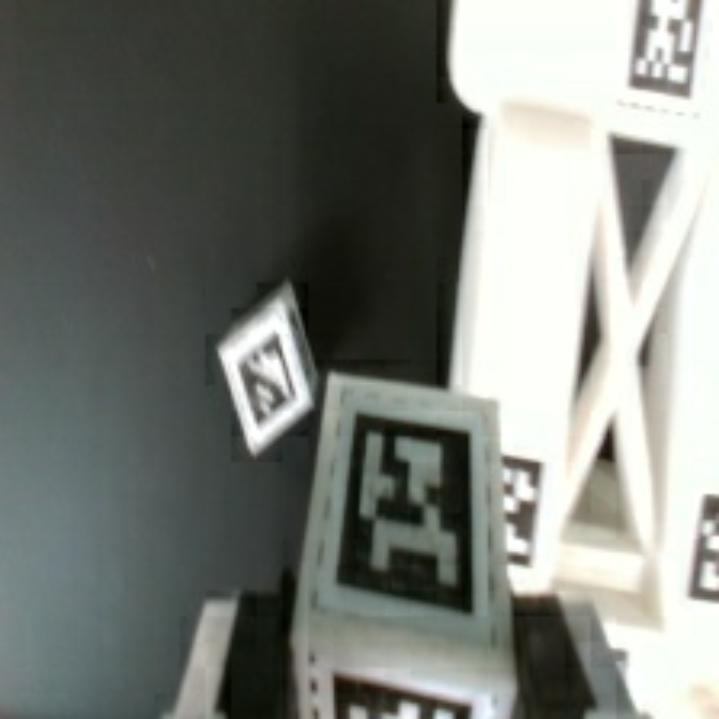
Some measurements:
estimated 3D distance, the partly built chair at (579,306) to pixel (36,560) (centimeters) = 27.0
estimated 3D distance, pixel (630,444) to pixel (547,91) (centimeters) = 7.1
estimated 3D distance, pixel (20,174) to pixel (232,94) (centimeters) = 10.3
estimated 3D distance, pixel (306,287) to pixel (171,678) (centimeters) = 14.3
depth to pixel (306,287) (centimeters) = 24.9
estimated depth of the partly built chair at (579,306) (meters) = 0.152
